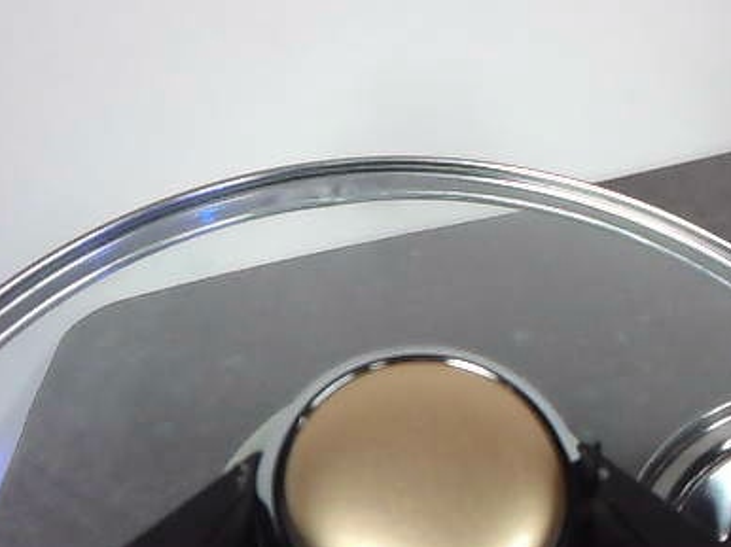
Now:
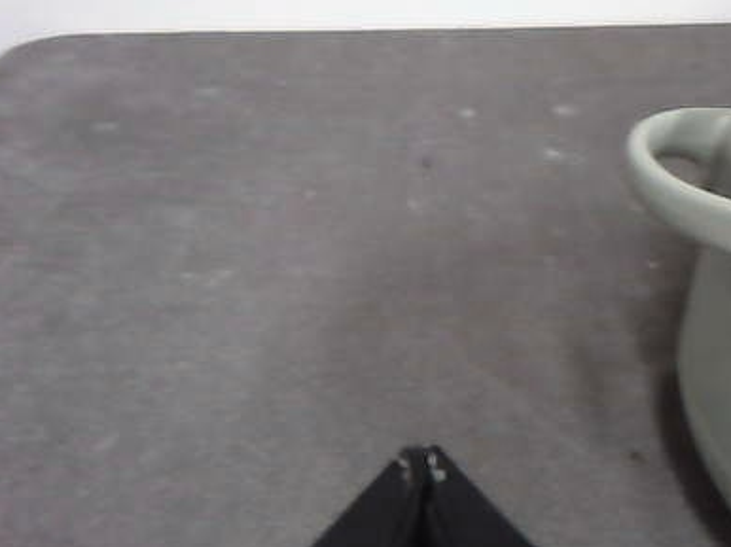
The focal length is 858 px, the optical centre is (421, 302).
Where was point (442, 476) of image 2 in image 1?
on the gripper
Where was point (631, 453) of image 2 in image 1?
out of view
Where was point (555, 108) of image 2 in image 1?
[514, 336]
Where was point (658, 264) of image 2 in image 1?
hidden
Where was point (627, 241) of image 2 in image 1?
hidden
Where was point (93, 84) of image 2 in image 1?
[141, 370]
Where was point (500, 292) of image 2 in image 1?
out of view
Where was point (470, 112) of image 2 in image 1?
hidden
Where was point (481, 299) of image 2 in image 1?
out of view
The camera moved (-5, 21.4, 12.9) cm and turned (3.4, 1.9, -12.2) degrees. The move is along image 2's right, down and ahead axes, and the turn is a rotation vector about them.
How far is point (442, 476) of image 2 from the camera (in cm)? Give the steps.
Same point in image 1: it moves with the camera, so can't triangulate
Depth by eye ≈ 11.9 cm
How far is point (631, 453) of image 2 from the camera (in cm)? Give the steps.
Same point in image 1: out of view, so can't triangulate
Depth by eye ≈ 30.3 cm
